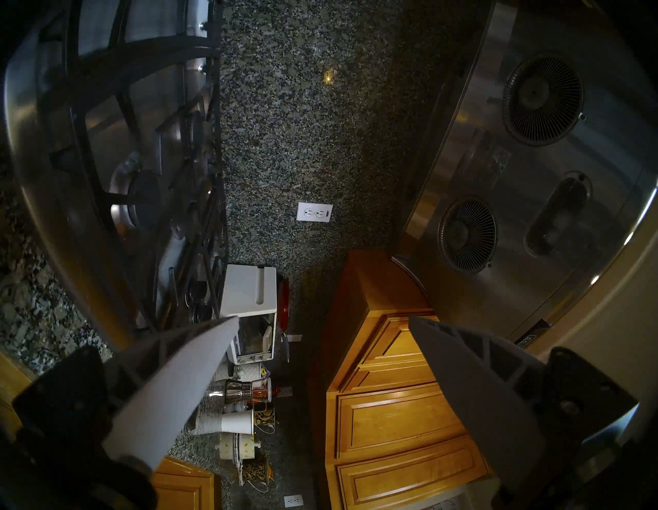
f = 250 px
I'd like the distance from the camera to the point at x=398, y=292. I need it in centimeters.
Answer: 82.8 cm.
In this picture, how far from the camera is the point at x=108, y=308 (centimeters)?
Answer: 20.0 cm.
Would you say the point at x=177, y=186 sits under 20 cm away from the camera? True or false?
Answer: False.
